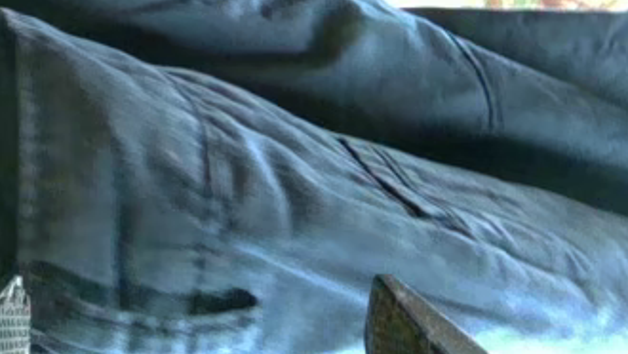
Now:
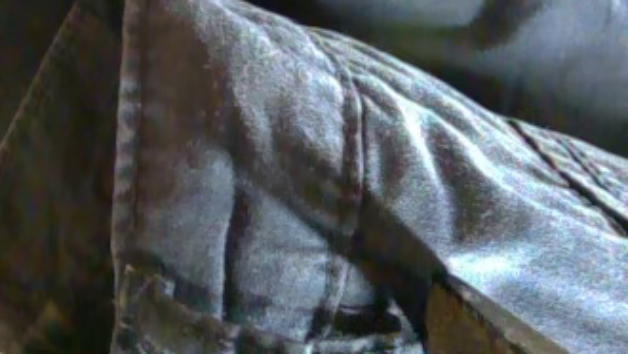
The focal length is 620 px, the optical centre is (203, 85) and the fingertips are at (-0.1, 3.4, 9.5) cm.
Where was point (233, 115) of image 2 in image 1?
[112, 144]
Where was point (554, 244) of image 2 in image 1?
[362, 226]
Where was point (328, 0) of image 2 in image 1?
[190, 34]
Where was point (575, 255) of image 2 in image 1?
[378, 233]
